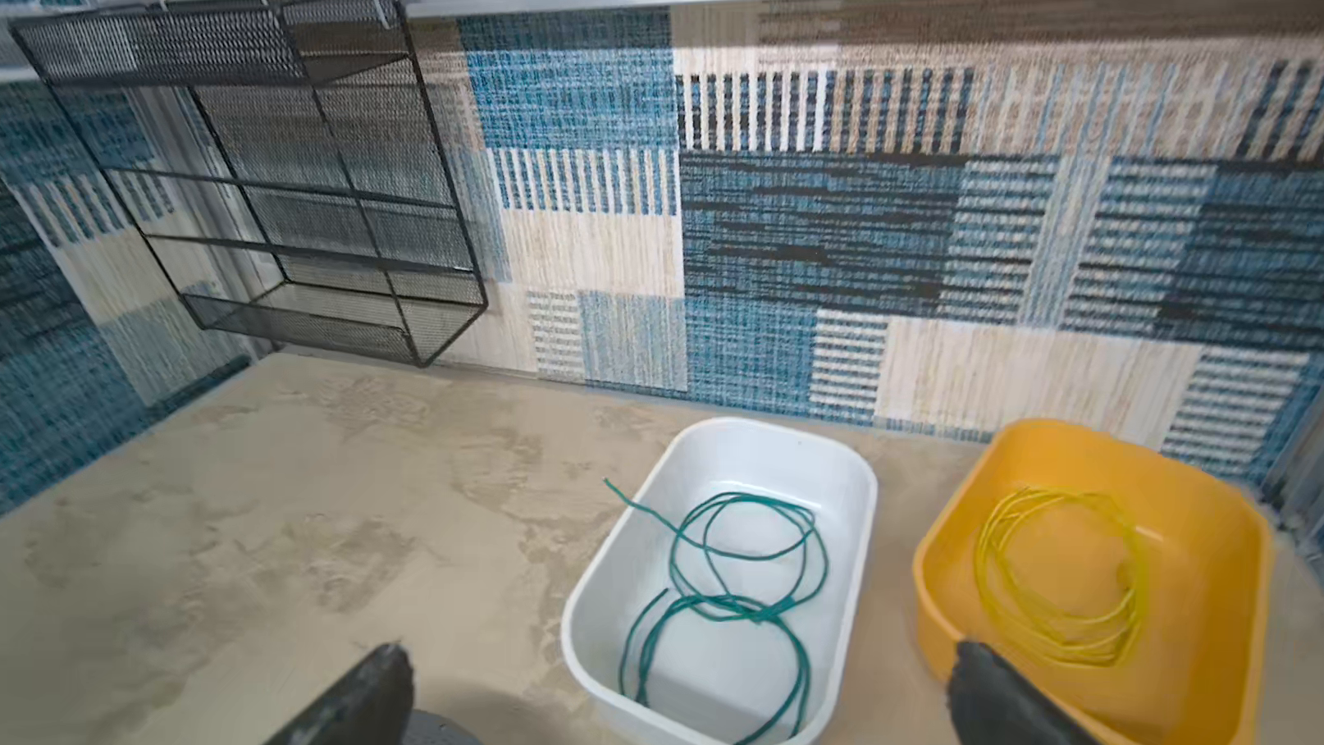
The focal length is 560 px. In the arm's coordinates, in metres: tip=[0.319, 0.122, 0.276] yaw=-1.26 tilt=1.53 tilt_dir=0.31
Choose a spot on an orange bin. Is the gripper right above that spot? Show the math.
Orange bin: at (1168, 706)
Going straight down, the gripper lands: below the picture
Gap right in the picture ≈ 0.289 m
Gap up in the picture ≈ 0.137 m
Picture right, in the arm's axes = (cos(yaw), sin(yaw)) = (cos(-1.26), sin(-1.26)) = (0.306, -0.952)
Picture up, in the arm's axes = (-sin(yaw), cos(yaw)) = (0.952, 0.306)
Move = gap right × picture right + gap up × picture up = 0.289 × (0.306, -0.952) + 0.137 × (0.952, 0.306) = (0.219, -0.233) m
Goal = tip + move = (0.319, 0.122) + (0.219, -0.233) = (0.538, -0.111) m
Length of the move = √(0.219² + (-0.233)²) = 0.320 m
Lined up (within 0.02 m)? 0.320 ≥ 0.02, so no
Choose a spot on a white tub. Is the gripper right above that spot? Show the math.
White tub: at (719, 685)
Going straight down, the gripper lands: below the picture
Gap right in the picture ≈ 0.020 m
Gap up in the picture ≈ 0.163 m
Picture right, in the arm's axes = (cos(yaw), sin(yaw)) = (cos(-1.26), sin(-1.26)) = (0.306, -0.952)
Picture up, in the arm's axes = (-sin(yaw), cos(yaw)) = (0.952, 0.306)
Move = gap right × picture right + gap up × picture up = 0.020 × (0.306, -0.952) + 0.163 × (0.952, 0.306) = (0.161, 0.031) m
Goal = tip + move = (0.319, 0.122) + (0.161, 0.031) = (0.480, 0.153) m
Length of the move = √(0.161² + 0.031²) = 0.164 m
Lined up (within 0.02 m)? 0.164 ≥ 0.02, so no
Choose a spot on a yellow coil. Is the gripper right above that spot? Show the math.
Yellow coil: at (1075, 641)
Going straight down, the gripper lands: below the picture
Gap right in the picture ≈ 0.259 m
Gap up in the picture ≈ 0.178 m
Picture right, in the arm's axes = (cos(yaw), sin(yaw)) = (cos(-1.26), sin(-1.26)) = (0.306, -0.952)
Picture up, in the arm's axes = (-sin(yaw), cos(yaw)) = (0.952, 0.306)
Move = gap right × picture right + gap up × picture up = 0.259 × (0.306, -0.952) + 0.178 × (0.952, 0.306) = (0.249, -0.192) m
Goal = tip + move = (0.319, 0.122) + (0.249, -0.192) = (0.568, -0.070) m
Length of the move = √(0.249² + (-0.192)²) = 0.314 m
Lined up (within 0.02 m)? 0.314 ≥ 0.02, so no
